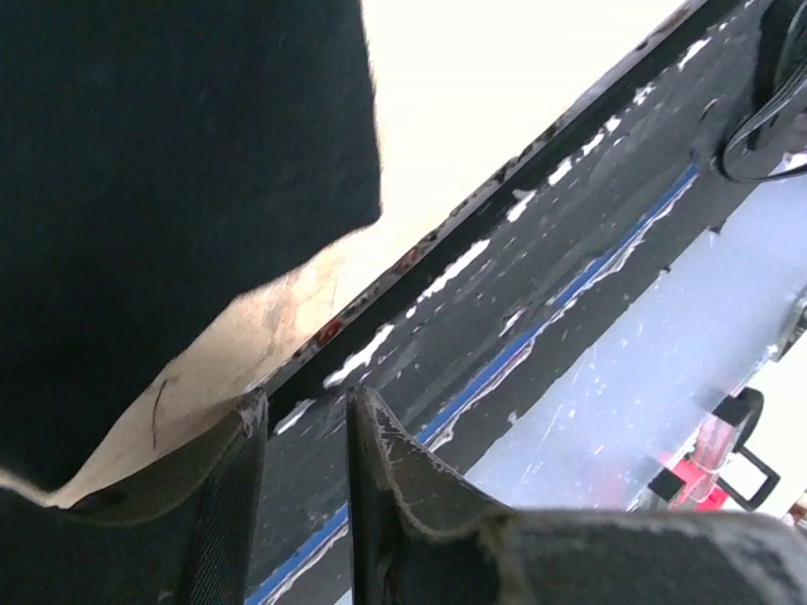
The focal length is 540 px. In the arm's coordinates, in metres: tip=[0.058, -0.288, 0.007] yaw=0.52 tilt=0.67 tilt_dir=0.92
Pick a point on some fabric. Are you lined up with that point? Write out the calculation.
Fabric: pixel (86, 160)
Spot straight below the gripper: (308, 391)
Gap right in the image ≈ -0.043 m
Gap up in the image ≈ 0.074 m
Image right, in the arm's axes = (cos(yaw), sin(yaw)) = (cos(0.52), sin(0.52)) = (0.868, 0.497)
Image up, in the arm's axes = (-sin(yaw), cos(yaw)) = (-0.497, 0.868)
Move = gap right × image right + gap up × image up = -0.043 × (0.868, 0.497) + 0.074 × (-0.497, 0.868) = (-0.074, 0.043) m
Goal = tip + move = (0.058, -0.288) + (-0.074, 0.043) = (-0.016, -0.245) m
Distance to move = √((-0.074)² + 0.043²) = 0.086 m
Lined up (within 0.02 m)? 0.086 ≥ 0.02, so no
